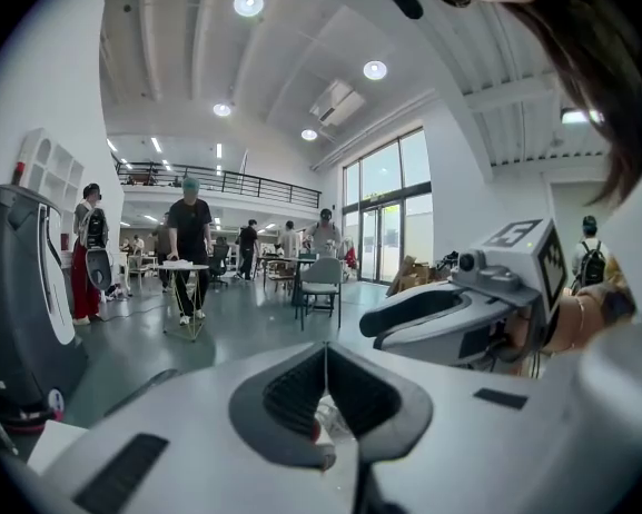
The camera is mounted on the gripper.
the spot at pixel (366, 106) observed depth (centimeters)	363.7
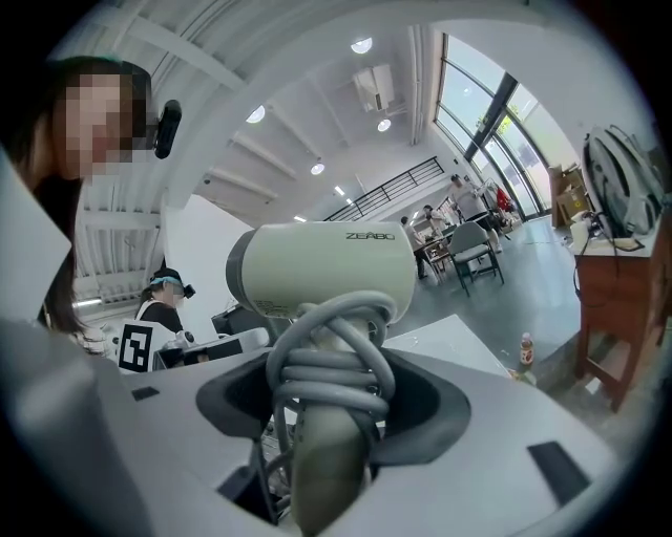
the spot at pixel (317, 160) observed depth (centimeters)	552.0
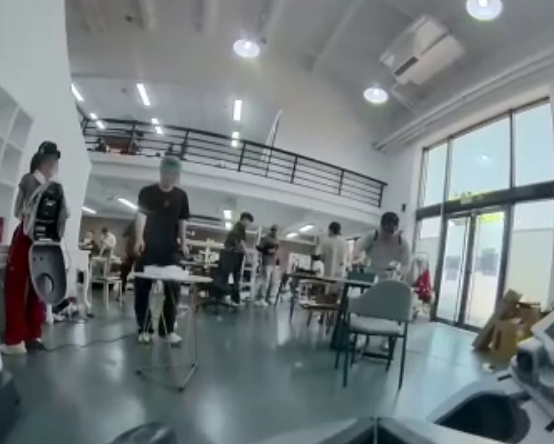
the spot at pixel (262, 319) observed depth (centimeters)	359.7
